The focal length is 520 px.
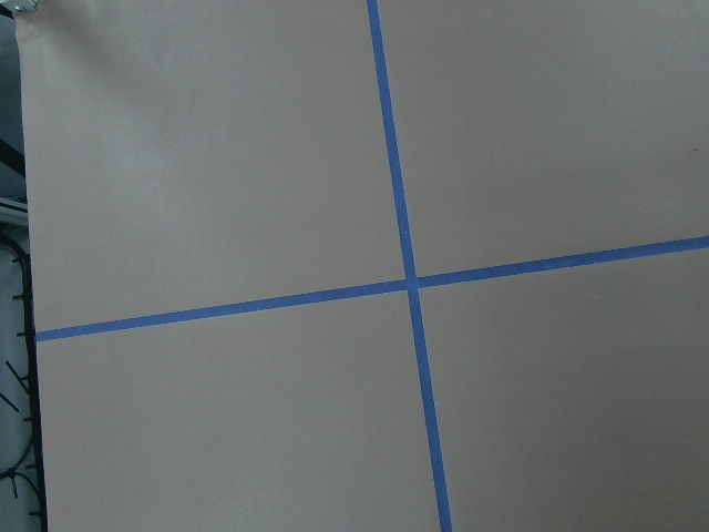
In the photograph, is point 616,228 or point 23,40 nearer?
point 616,228

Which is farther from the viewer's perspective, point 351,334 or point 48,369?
point 48,369

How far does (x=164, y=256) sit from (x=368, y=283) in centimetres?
20.8

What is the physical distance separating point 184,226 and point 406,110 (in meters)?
0.245

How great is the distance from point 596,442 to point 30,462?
1493 mm

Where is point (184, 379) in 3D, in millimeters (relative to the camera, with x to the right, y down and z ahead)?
(-166, 108, 502)

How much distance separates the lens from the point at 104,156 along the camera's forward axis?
53.7cm

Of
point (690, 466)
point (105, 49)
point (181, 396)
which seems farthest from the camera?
point (105, 49)

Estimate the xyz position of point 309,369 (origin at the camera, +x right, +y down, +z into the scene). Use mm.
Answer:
(-42, 94, 481)

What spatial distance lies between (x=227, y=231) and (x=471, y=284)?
9.43 inches

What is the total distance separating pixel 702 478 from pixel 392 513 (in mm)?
258

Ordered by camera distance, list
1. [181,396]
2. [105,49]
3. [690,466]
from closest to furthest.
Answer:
[690,466] < [181,396] < [105,49]

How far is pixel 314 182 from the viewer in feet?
1.628

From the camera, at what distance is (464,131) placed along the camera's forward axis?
47.5 centimetres

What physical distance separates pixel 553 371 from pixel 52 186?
53.1cm

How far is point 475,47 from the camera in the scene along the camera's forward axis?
0.480 m

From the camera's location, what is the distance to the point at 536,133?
464 millimetres

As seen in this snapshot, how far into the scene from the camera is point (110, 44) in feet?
1.798

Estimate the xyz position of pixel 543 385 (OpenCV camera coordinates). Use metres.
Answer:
(0.163, 0.100, 0.445)

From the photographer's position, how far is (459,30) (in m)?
0.484

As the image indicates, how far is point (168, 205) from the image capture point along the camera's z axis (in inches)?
20.48

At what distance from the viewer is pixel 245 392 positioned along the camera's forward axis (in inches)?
19.29

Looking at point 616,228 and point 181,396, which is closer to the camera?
point 616,228
